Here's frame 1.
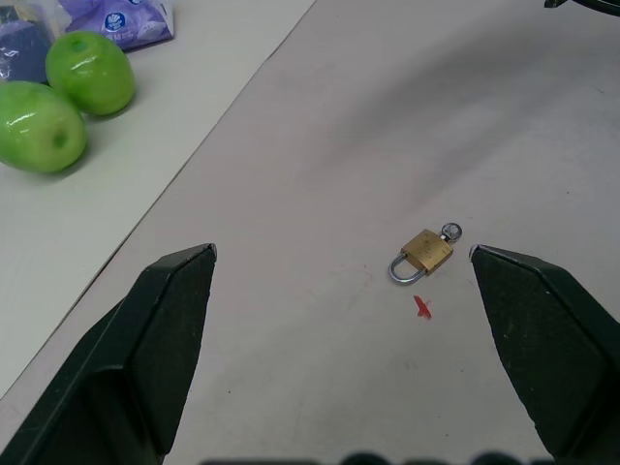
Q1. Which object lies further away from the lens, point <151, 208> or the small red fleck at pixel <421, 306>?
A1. Point <151, 208>

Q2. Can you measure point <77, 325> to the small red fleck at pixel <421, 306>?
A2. 20.8 centimetres

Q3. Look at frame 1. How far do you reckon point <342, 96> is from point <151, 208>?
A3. 18.5 centimetres

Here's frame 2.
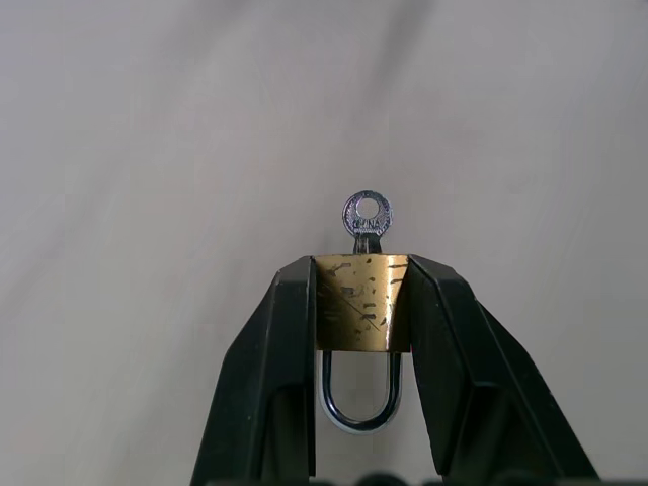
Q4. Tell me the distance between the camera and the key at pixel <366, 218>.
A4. 10.2 centimetres

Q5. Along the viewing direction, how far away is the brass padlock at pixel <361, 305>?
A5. 8.7 centimetres

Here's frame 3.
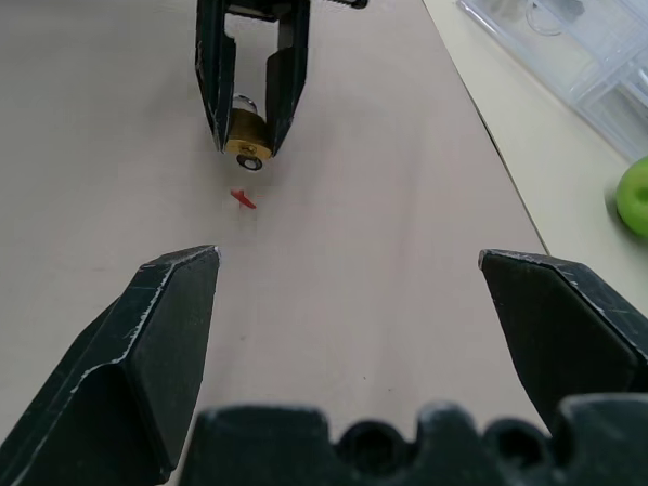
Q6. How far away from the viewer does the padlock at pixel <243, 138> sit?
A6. 20.0 centimetres

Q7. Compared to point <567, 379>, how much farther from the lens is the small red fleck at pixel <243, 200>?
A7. 15.4 centimetres

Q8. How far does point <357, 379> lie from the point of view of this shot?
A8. 20.6 centimetres

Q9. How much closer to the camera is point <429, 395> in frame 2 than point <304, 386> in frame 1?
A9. 11.6 centimetres

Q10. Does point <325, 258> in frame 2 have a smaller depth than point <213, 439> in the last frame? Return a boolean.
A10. False

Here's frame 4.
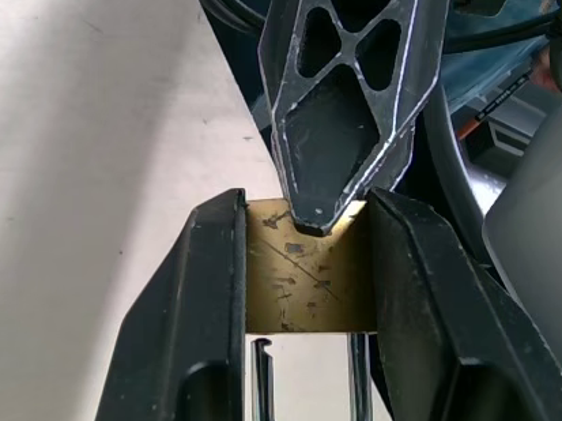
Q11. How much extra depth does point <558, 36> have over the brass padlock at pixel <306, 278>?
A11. 7.0 centimetres

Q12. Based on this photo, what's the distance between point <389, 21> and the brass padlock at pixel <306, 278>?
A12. 4.3 centimetres

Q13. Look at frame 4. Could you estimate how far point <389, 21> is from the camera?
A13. 8.2 centimetres

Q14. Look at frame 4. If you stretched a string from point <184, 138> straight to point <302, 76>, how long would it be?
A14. 18.0 centimetres

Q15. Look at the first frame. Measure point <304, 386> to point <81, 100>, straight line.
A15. 32.5 centimetres

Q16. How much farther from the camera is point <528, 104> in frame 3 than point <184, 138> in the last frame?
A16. 13.2 centimetres

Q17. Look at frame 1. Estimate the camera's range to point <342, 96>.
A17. 33.4 centimetres

